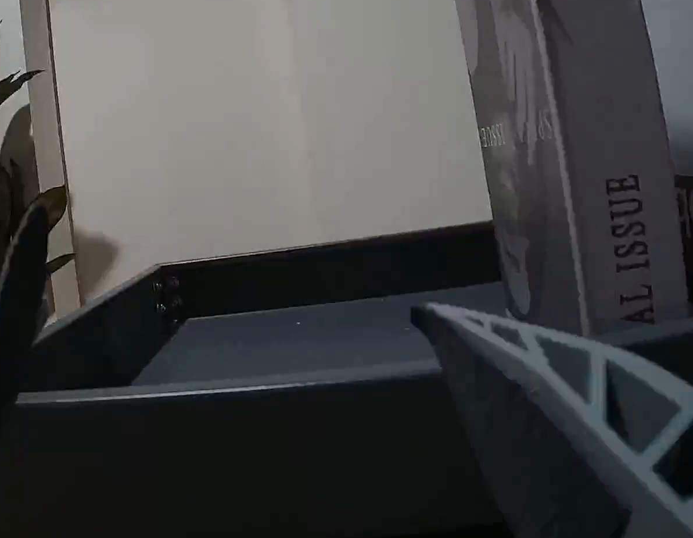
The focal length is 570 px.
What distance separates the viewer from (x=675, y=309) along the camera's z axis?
0.734 ft

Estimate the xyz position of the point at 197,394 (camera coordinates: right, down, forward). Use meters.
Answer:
(-0.049, 0.043, 0.193)

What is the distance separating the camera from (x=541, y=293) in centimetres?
29.3

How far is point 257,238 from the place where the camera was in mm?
1737

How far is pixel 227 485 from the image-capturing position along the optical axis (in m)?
0.200

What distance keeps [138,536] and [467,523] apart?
0.114 m

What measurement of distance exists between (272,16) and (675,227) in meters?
1.637

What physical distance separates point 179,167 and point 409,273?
1.320m

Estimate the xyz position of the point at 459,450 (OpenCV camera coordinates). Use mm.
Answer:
(38, 61, 204)

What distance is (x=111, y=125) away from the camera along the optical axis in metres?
1.661

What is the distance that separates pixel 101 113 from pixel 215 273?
53.97 inches

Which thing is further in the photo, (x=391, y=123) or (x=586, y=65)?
(x=391, y=123)

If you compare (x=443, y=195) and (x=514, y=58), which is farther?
(x=443, y=195)

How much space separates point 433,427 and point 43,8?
6.138 feet

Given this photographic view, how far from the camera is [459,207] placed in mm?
1570

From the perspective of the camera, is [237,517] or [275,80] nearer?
[237,517]

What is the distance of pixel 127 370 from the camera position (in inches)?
15.70

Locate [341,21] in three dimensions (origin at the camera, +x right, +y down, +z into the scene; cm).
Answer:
(0.6, -66.1, 147.8)

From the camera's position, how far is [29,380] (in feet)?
0.902

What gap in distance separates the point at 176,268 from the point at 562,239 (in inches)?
15.14

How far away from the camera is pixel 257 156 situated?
5.576 ft

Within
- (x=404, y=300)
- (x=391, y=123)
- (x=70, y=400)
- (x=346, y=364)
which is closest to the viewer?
(x=70, y=400)

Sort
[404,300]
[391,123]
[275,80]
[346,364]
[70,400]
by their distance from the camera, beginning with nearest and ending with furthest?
[70,400], [346,364], [404,300], [391,123], [275,80]
